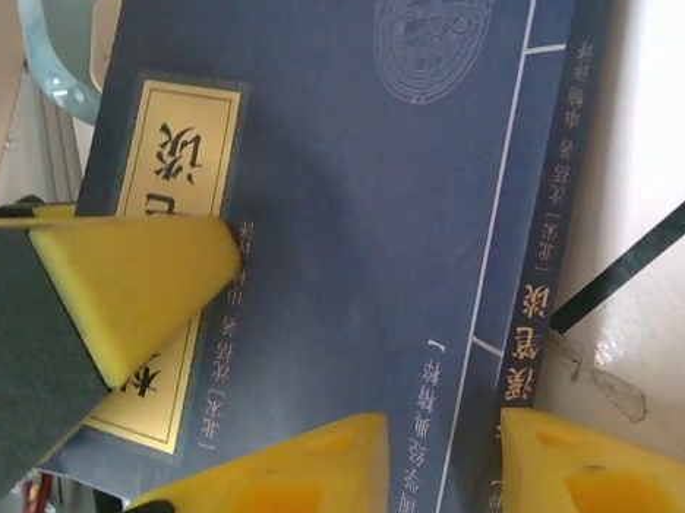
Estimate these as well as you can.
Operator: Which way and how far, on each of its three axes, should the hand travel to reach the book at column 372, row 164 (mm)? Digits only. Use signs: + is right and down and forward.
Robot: [-14, -30, 48]
